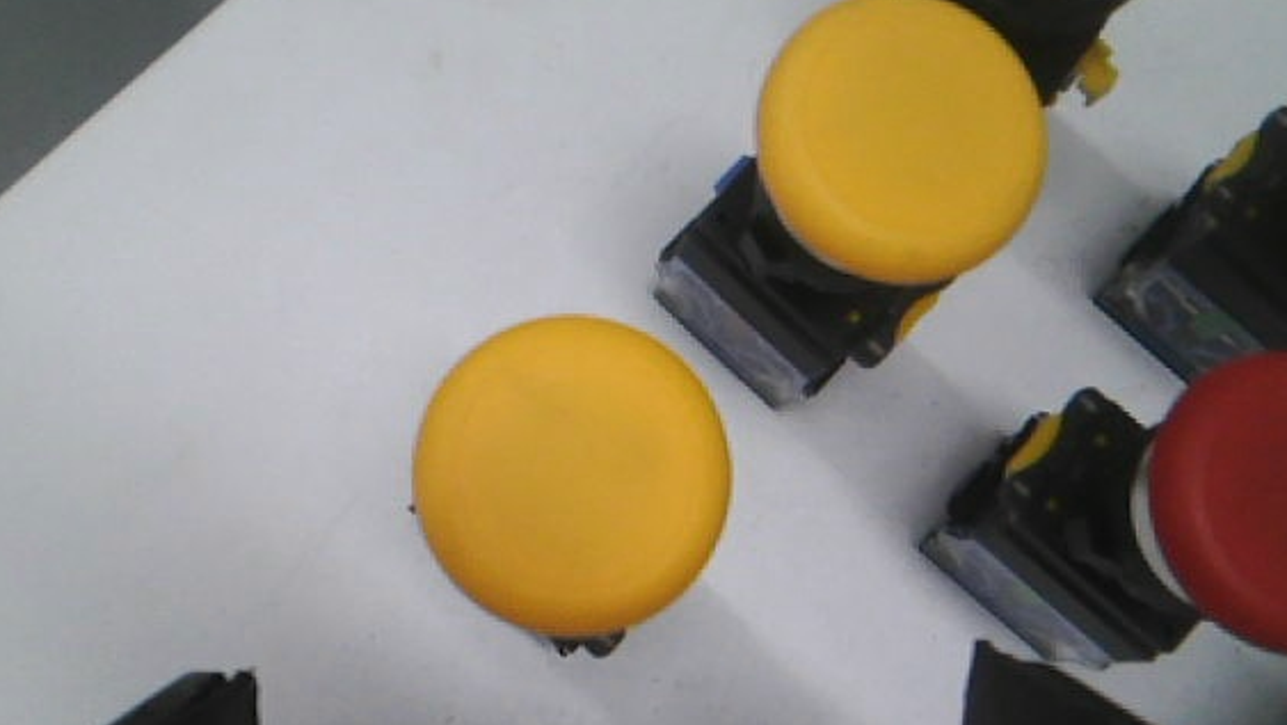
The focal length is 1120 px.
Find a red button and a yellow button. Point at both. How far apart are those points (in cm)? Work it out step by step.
Red button: at (1246, 447), depth ≈ 14.1 cm
Yellow button: at (572, 469), depth ≈ 13.0 cm
Difference across the image ≈ 8.4 cm
Depth difference = 14.1 − 13.0 = 1.1 cm
Distance = √(difference across the image² + depth difference²) = √(8.4² + 1.1²) = 8.5 cm
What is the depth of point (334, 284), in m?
0.205
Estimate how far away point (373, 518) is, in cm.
20.0
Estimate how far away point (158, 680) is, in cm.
19.2
